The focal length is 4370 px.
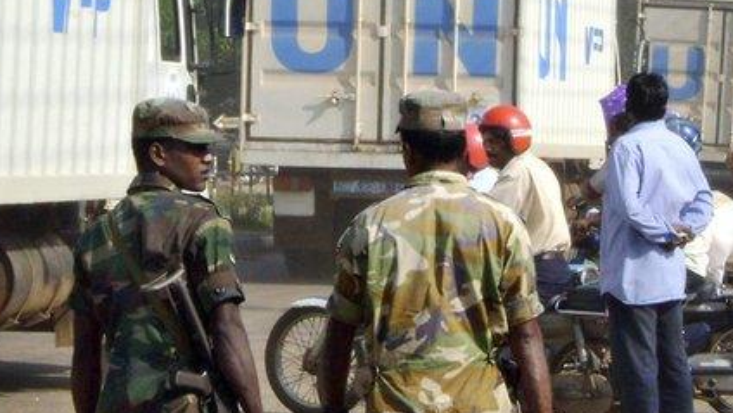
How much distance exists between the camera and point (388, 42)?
128ft

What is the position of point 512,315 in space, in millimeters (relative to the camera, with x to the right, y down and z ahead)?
(351, 262, 10514)

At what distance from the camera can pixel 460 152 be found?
10.6 m

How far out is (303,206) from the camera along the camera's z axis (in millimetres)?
40135

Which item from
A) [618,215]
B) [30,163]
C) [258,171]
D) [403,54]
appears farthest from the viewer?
[258,171]

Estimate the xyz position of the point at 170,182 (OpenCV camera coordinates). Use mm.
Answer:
(-498, -61, 11108)

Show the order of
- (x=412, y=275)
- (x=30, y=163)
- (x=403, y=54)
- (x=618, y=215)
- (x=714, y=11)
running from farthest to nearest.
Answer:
(x=714, y=11) > (x=403, y=54) > (x=30, y=163) > (x=618, y=215) > (x=412, y=275)

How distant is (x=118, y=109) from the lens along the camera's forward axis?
993 inches

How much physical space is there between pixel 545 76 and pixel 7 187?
2075 centimetres

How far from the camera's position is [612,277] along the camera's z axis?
58.6 feet

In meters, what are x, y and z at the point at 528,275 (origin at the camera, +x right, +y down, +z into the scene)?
(0.39, 0.17, 10.53)

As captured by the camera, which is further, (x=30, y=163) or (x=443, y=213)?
(x=30, y=163)

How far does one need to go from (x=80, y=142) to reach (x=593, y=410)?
5.17 m

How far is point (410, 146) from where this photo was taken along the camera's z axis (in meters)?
10.6

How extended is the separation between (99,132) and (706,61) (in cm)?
3325

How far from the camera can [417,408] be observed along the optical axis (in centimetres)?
1024

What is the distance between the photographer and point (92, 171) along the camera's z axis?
24580mm

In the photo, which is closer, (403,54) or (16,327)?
(16,327)

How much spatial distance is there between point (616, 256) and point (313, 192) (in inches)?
881

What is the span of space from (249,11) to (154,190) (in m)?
28.2

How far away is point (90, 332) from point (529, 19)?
2870 centimetres

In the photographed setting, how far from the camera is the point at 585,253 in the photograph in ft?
74.7

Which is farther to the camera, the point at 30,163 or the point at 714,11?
the point at 714,11
